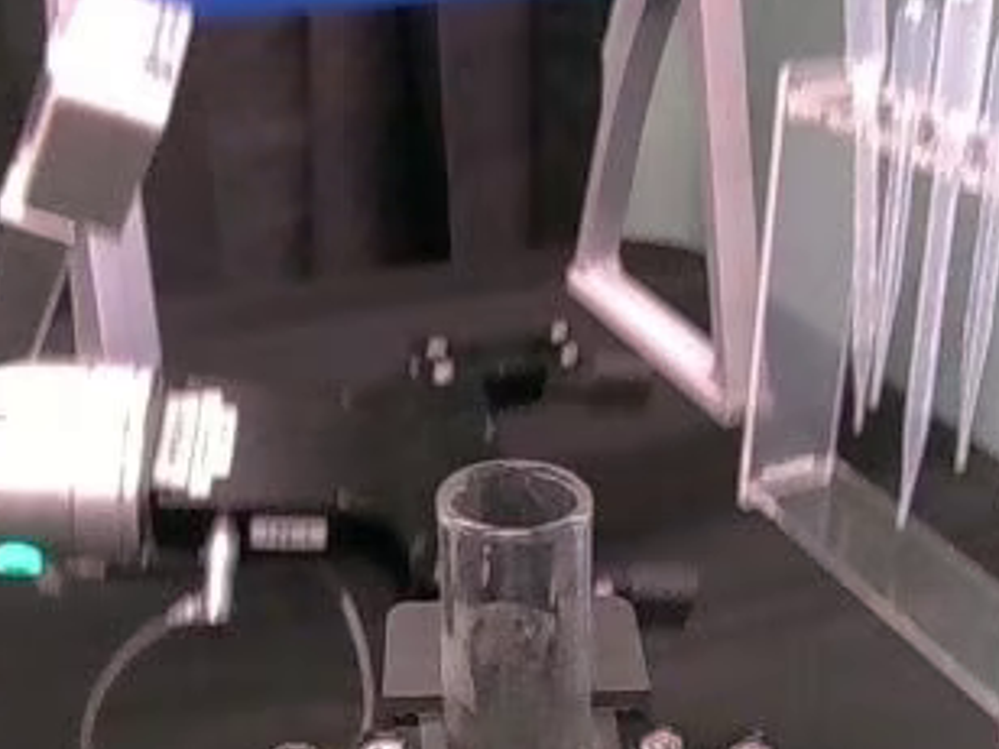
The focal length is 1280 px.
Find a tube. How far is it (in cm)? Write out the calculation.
Location: (517, 643)
Edge pixels: (445, 679), (588, 679)
Apparent size = 588 − 445 = 143 px
Actual size ≈ 1.6 cm
Depth = focal length × actual size / apparent size = 1280 × 1.6 / 143 = 14.3 cm
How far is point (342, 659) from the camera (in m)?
0.467
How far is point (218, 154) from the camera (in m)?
1.176
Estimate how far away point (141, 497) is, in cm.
34.8
